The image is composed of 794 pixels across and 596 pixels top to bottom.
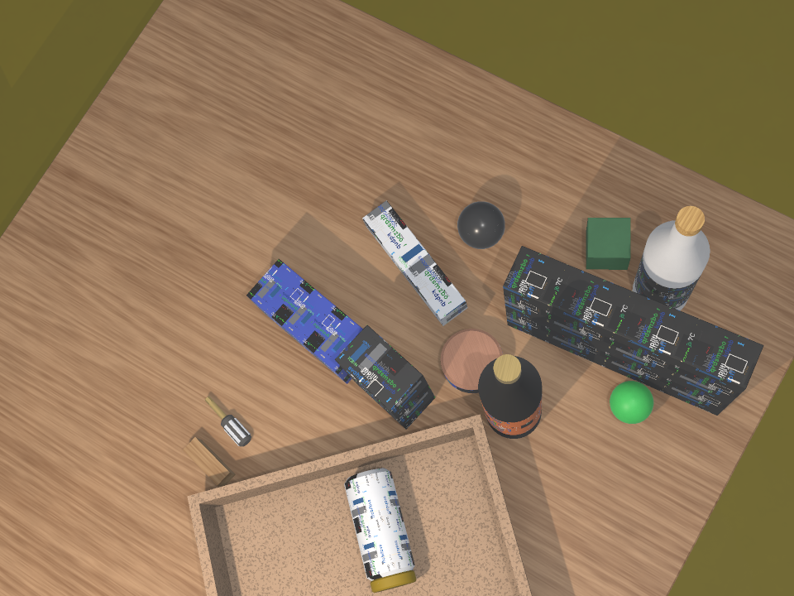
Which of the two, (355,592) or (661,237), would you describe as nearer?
(661,237)

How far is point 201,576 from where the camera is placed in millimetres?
1433

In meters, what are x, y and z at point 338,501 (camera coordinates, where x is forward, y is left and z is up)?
(1.433, 0.079, -0.276)

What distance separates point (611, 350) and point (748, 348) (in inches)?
6.93

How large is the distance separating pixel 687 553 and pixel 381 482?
1.330ft

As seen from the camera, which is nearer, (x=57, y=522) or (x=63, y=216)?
(x=57, y=522)

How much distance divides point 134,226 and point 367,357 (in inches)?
19.01

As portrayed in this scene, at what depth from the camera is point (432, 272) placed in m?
1.461

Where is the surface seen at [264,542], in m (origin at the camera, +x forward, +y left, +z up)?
(1.431, 0.180, -0.332)

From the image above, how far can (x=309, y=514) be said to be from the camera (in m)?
1.433

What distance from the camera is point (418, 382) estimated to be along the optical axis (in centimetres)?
130.1

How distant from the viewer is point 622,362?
1.364 metres

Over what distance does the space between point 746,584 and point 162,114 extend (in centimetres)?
146.0

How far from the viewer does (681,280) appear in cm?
126.5

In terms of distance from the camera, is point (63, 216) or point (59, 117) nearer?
point (63, 216)

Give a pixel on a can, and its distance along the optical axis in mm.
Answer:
(468, 358), 1428 mm

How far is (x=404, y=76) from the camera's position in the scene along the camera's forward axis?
1.588 metres

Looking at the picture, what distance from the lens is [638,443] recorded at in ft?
4.607
